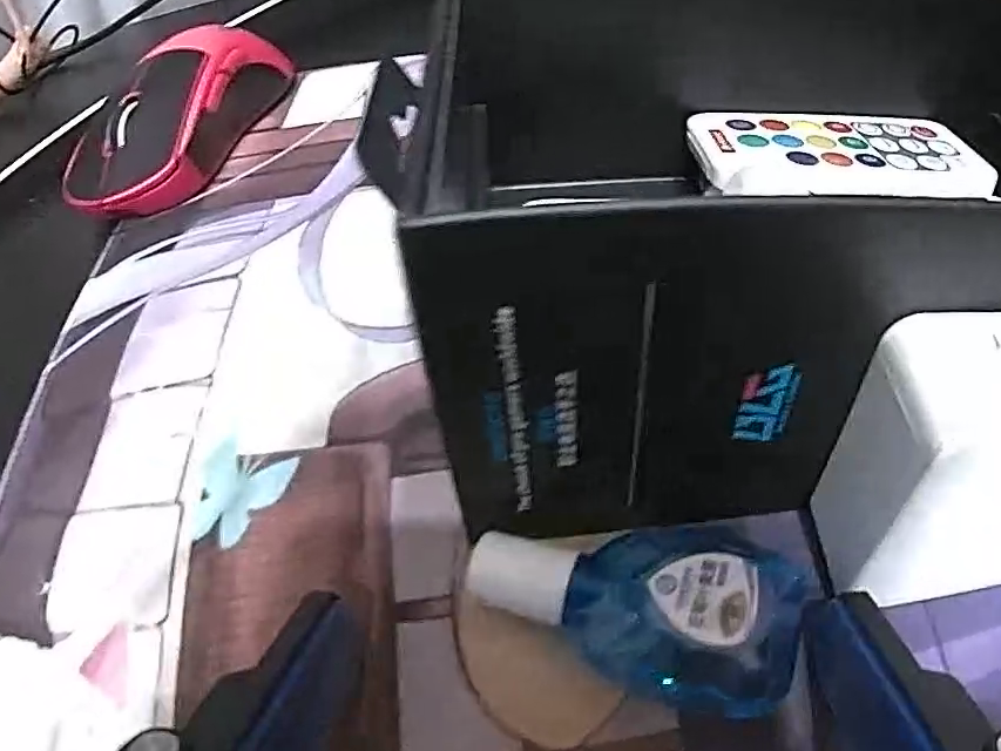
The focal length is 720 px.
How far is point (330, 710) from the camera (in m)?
0.093
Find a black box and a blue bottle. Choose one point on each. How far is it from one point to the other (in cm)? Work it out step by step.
Black box: at (641, 351), depth ≈ 9.8 cm
Blue bottle: at (687, 615), depth ≈ 10.7 cm
Difference in the image plane ≈ 4.0 cm
Depth difference = 10.7 - 9.8 = 0.9 cm
Straight-line distance = √(difference in the image plane² + depth difference²) = √(4.0² + 0.9²) = 4.1 cm
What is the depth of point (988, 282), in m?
0.093
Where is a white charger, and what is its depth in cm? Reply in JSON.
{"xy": [987, 430], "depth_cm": 8.4}
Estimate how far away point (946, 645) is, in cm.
11.9
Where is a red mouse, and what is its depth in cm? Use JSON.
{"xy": [197, 90], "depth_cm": 19.9}
